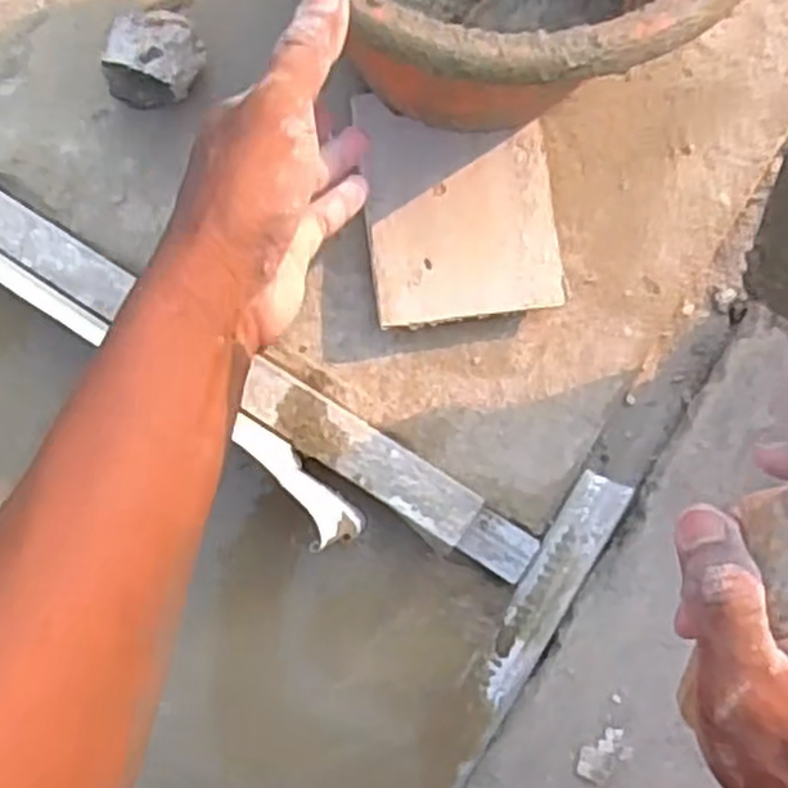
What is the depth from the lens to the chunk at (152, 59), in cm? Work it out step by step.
Edges: (100, 59), (205, 59)
Actual span across the view ≈ 6.0 cm
Span in the image = 205 - 100 = 105 px
Focal length ≈ 880 px
Depth = focal length × actual span / span in the image = 880 × 6.0 / 105 = 50.3 cm
